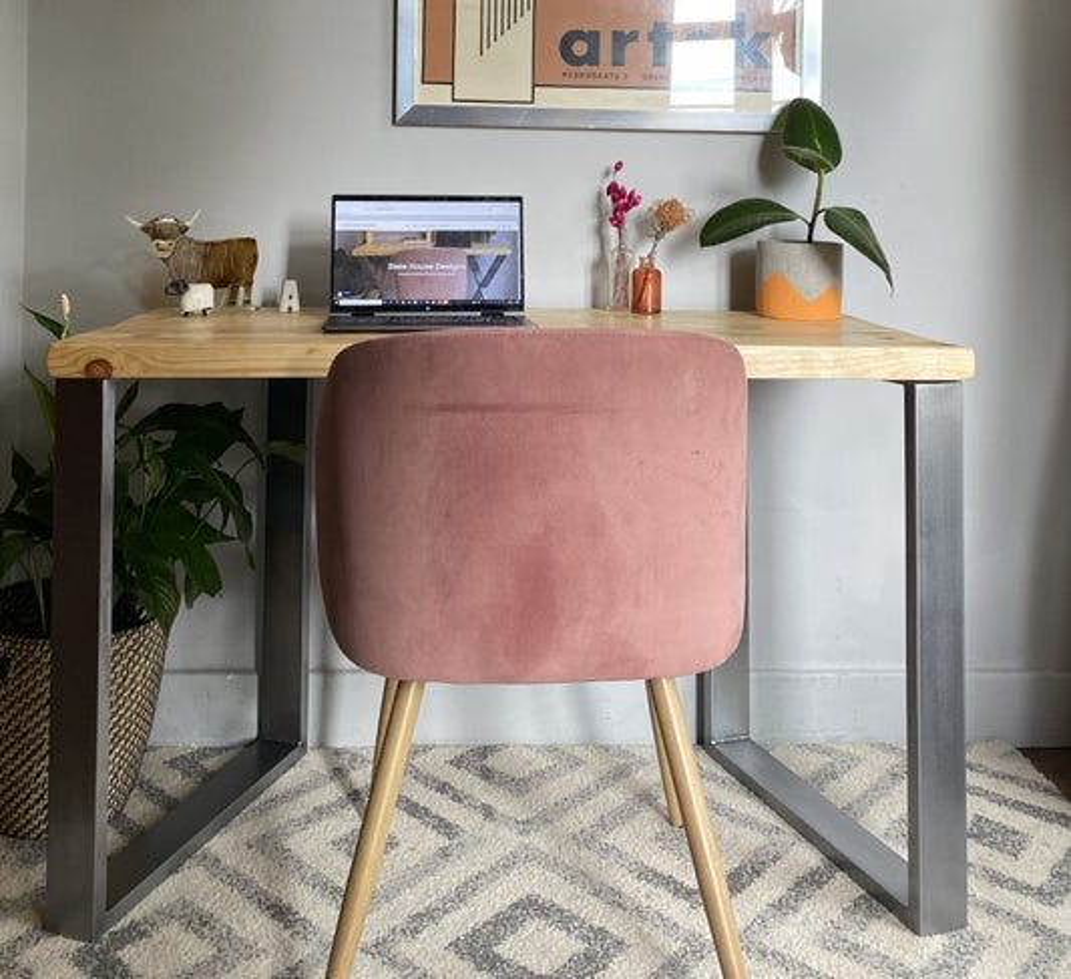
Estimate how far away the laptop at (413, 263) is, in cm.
189.5
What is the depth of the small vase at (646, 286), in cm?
199.3
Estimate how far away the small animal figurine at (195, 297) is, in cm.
182.6
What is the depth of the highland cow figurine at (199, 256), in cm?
193.2
